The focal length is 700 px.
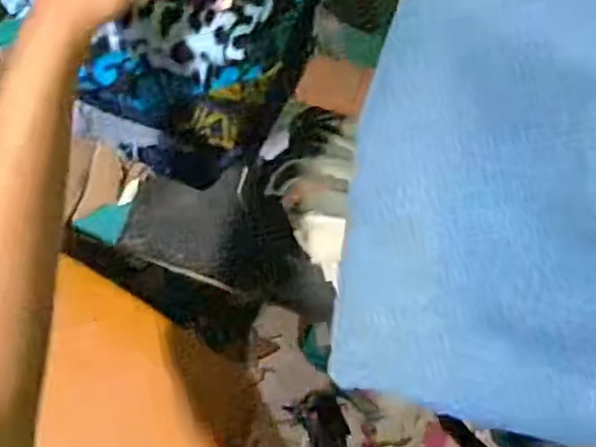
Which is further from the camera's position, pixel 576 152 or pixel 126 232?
pixel 126 232

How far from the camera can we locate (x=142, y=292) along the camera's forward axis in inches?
30.62

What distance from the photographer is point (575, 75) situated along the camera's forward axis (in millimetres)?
416

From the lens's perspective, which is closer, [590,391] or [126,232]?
[590,391]

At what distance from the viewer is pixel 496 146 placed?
40.0cm

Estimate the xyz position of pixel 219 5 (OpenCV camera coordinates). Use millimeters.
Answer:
(-55, -154, 474)

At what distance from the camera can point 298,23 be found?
56.3 cm

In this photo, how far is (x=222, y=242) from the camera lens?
794mm

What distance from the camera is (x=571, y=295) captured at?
383 millimetres

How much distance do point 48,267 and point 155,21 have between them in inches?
7.66

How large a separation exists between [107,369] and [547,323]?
1.363 ft

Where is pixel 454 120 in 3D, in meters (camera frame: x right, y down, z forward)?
(0.088, -0.060, 0.408)

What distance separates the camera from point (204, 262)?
2.568ft

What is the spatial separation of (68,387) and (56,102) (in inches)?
13.62

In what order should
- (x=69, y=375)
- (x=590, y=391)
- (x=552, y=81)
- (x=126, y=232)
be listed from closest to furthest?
(x=590, y=391)
(x=552, y=81)
(x=69, y=375)
(x=126, y=232)

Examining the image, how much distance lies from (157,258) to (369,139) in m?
0.426

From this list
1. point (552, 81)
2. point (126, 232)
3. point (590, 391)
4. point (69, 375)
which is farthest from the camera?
point (126, 232)

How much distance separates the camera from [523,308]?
379 millimetres

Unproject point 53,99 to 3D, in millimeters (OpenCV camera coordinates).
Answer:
(-134, -68, 366)

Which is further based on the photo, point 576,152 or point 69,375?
point 69,375

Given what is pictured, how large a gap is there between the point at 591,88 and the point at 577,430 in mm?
184

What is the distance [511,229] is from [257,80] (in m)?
0.221

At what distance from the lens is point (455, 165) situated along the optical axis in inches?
15.70
